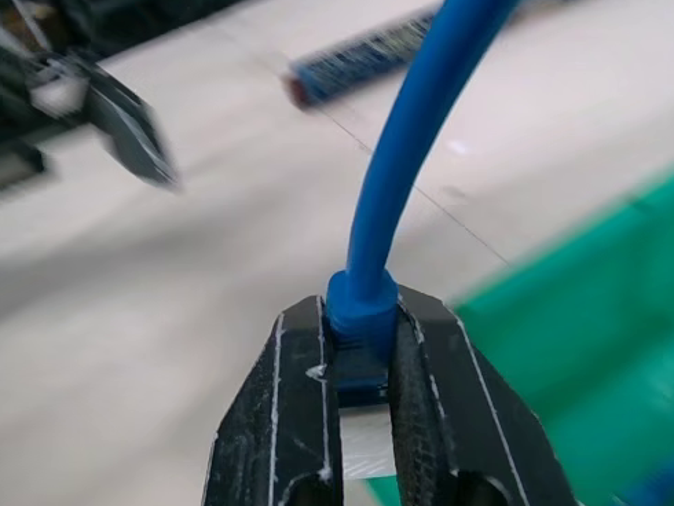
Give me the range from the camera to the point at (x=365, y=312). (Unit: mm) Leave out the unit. 82
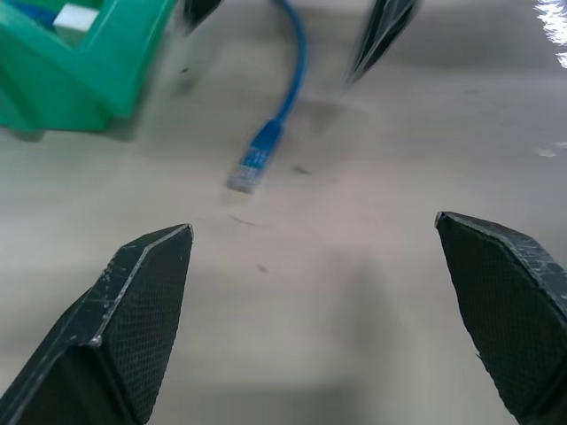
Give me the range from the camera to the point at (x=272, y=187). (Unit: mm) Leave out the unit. 158
